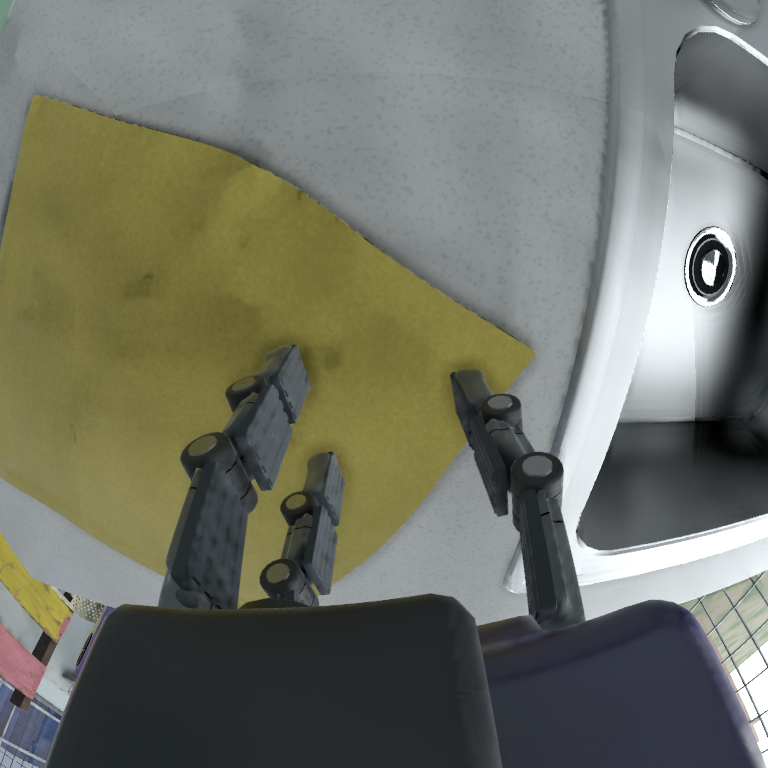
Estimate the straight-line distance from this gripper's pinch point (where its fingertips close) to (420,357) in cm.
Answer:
3.9

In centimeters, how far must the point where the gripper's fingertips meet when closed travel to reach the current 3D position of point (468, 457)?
6.9

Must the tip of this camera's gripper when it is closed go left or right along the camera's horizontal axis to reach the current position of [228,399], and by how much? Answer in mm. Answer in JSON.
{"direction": "left", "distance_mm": 53}

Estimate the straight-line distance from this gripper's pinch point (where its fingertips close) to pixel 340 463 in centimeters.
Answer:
5.6

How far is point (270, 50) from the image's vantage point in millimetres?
116

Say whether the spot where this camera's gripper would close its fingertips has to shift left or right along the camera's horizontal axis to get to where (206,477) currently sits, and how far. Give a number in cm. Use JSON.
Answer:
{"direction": "left", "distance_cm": 4.3}

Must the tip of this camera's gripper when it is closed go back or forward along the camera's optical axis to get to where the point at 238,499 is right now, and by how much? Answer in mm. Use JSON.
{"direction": "back", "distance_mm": 59}

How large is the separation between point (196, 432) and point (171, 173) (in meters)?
0.127

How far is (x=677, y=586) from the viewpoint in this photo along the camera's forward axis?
0.290m

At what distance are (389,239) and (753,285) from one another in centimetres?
47.6

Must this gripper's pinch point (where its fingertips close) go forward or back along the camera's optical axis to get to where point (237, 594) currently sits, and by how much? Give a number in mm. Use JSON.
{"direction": "back", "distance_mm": 80}

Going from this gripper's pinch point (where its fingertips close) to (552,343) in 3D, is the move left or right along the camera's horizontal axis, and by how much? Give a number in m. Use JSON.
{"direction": "right", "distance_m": 0.078}

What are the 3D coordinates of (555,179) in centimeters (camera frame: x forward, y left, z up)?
(14.1, -7.2, 8.6)

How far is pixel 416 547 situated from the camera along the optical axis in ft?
0.769

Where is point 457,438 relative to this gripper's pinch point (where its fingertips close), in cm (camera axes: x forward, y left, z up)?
(3.8, -3.4, -0.8)

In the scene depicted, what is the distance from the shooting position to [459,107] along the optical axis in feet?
0.423

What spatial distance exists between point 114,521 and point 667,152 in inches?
15.53

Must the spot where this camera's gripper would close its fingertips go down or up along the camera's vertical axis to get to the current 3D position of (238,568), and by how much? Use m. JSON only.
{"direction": "down", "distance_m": 0.023}

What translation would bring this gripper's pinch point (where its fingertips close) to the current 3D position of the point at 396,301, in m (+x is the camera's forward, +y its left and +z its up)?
(0.008, -0.004, 0.053)

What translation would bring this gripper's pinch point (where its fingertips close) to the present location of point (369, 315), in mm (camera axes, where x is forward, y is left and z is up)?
(11, 8, 47)
